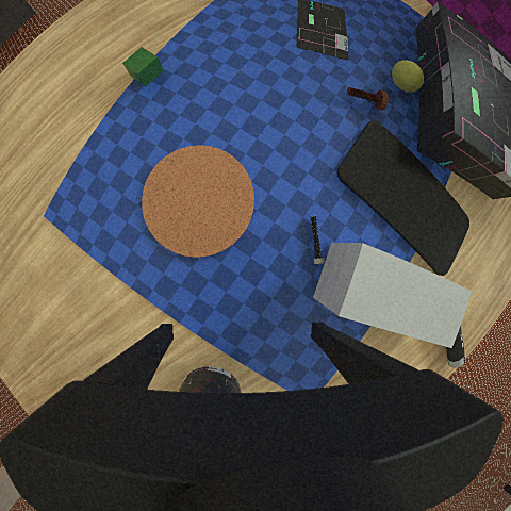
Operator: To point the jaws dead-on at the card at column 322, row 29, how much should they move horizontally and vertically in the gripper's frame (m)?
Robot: Right 0.089 m / up 0.279 m.
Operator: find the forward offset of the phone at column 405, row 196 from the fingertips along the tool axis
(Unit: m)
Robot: 0.040 m.
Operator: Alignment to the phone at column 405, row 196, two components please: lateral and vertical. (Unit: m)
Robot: Right 0.146 m / up 0.098 m.
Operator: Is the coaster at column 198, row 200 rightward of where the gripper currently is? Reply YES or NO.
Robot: NO.
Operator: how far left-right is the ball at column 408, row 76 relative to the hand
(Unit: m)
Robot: Right 0.159 m.
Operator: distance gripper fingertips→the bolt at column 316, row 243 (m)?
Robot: 0.094 m.
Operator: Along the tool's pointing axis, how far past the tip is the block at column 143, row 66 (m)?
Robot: 0.029 m.
